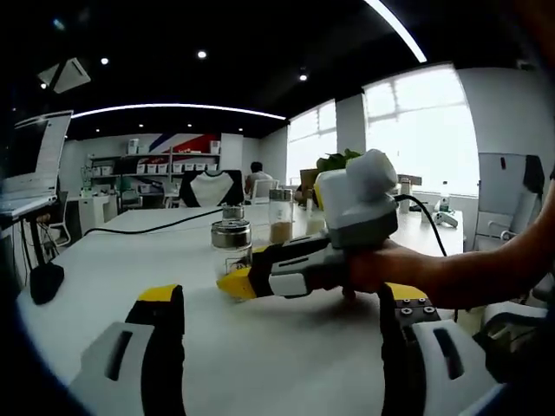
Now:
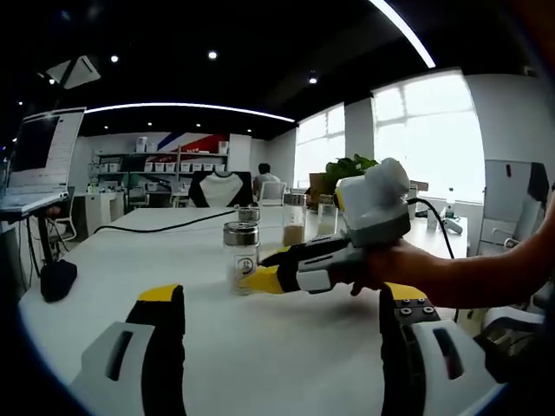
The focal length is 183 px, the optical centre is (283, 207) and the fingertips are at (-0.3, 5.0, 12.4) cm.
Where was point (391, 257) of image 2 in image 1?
[376, 258]
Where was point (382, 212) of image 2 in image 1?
[366, 209]
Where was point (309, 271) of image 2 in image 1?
[282, 274]
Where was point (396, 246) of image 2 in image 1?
[382, 246]
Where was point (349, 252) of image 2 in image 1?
[328, 253]
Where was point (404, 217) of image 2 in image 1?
[391, 215]
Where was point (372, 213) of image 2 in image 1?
[355, 210]
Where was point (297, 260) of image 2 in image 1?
[273, 262]
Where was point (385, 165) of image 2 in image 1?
[369, 156]
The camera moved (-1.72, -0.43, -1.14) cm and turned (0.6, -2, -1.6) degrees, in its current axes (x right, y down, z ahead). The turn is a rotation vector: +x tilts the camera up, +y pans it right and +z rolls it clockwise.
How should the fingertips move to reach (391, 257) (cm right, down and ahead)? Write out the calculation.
Same point in image 1: (376, 258)
Lens distortion: too large to triangulate
Depth by eye ~ 13.3 cm
Right of the camera ~ 9.3 cm
Down from the camera ~ 4.4 cm
From the fingertips = (right, down, depth) - fingertips = (9.3, 4.4, 13.3) - (-0.3, 5.0, 12.4) = (9.6, -0.6, 0.9) cm
Would the fingertips close on that exact spot? no
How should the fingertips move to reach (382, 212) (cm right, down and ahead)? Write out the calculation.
Same point in image 1: (366, 209)
Lens distortion: small
Corrected for the turn = (366, 209) rotated by (-0.6, 2, 1.6) degrees = (374, 213)
Shift in x = 374 - 382 = -8 px, too small to triangulate
Depth by eye ~ 13.9 cm
Right of the camera ~ 8.5 cm
Down from the camera ~ 0.5 cm
From the fingertips = (right, down, depth) - fingertips = (8.5, 0.5, 13.9) - (-0.3, 5.0, 12.4) = (8.8, -4.5, 1.5) cm
Would the fingertips close on that exact spot? no
